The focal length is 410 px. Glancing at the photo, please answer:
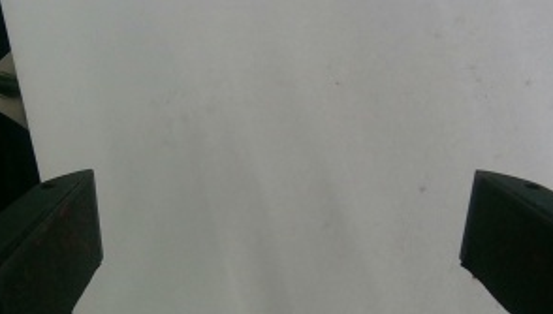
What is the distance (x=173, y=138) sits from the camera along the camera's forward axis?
7.16 inches

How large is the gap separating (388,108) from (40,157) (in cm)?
15.9

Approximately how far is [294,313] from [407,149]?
87 mm

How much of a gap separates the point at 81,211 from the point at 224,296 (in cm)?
10.8

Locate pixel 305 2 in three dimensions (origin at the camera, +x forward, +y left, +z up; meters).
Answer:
(0.187, -0.013, 0.070)

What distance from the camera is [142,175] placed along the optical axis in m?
0.180

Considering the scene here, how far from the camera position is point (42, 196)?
78 mm

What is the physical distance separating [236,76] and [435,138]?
0.302 ft

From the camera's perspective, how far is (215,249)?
0.588 feet

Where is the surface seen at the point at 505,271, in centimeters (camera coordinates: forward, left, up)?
(8.8, -4.7, -2.4)

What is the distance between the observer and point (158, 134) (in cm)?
18.2

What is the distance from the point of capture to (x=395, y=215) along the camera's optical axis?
0.598 ft

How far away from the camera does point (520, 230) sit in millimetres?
83

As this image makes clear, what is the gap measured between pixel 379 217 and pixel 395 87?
0.058 metres

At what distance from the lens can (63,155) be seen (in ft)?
0.590

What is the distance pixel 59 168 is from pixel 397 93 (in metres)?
0.156

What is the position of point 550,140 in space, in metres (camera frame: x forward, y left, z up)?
(0.186, -0.118, 0.007)

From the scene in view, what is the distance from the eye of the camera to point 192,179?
18.1 cm
